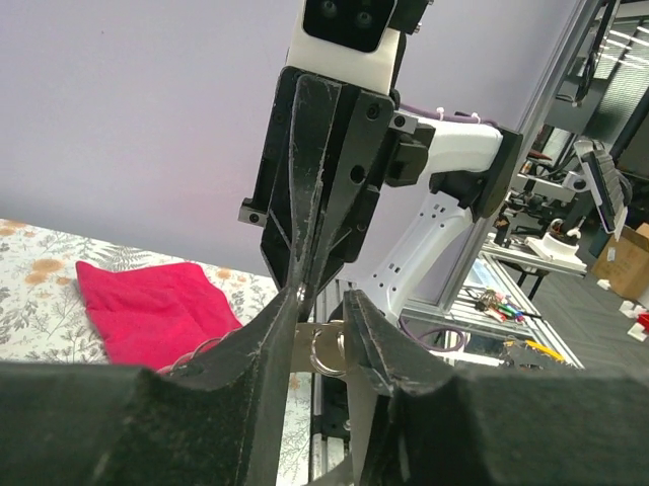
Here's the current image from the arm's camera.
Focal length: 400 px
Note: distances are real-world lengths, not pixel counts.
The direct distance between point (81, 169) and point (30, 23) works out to 25.2cm.
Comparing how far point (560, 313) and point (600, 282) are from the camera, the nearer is point (560, 313).
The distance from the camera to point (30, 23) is 66.5cm.
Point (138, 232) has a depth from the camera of 83.5cm.
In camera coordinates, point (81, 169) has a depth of 77.6cm.
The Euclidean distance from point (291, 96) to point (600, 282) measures 482.4cm.
